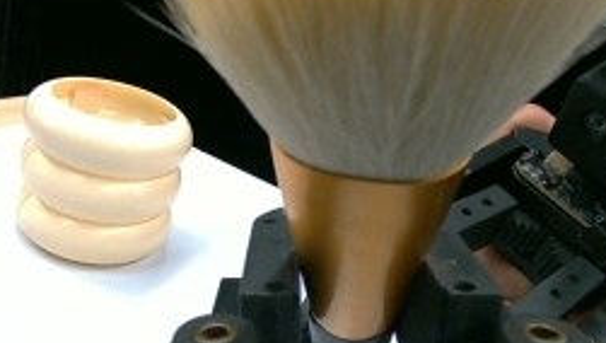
distance camera to pixel (445, 237) = 9 centimetres
pixel (370, 182) vs pixel (597, 194) farther = Pixel (597, 194)
range to pixel (346, 134) = 6 centimetres
pixel (602, 119) distance from lens = 16 centimetres
pixel (409, 307) camera range = 9 centimetres
measured depth of pixel (479, 153) = 18 centimetres
pixel (346, 134) ↔ pixel (409, 307) distance = 4 centimetres
